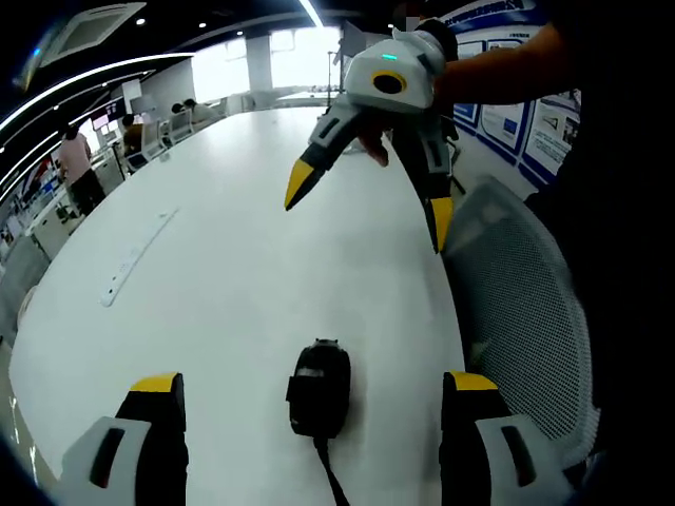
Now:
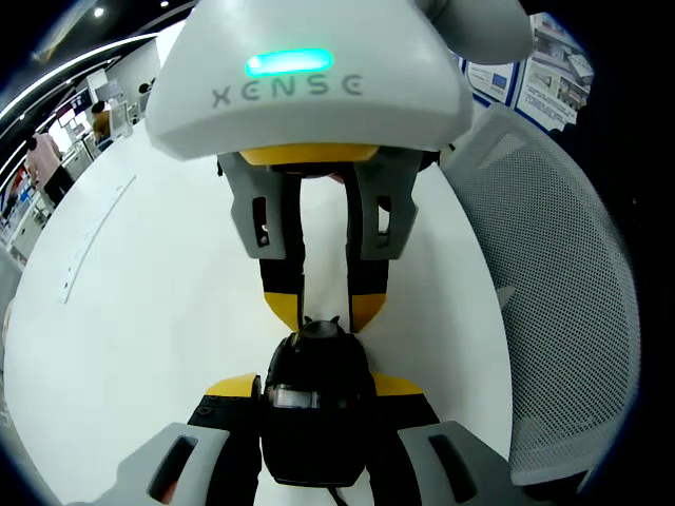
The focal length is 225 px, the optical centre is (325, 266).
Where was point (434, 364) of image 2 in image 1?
[403, 385]
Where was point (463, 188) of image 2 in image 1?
[452, 253]
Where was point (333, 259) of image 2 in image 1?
[342, 310]
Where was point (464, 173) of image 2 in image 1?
[454, 241]
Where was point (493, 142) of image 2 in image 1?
[480, 215]
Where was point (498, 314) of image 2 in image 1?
[461, 356]
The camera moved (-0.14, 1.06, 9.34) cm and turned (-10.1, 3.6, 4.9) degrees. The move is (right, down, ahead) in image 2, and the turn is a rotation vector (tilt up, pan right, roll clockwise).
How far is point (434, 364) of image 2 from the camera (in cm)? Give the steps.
Match in image 1: (403, 385)
Lens distortion: too large to triangulate
Estimated depth ≈ 14.9 cm
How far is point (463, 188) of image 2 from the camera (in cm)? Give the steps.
Match in image 1: (452, 253)
Lens distortion: too large to triangulate
Estimated depth ≈ 28.0 cm
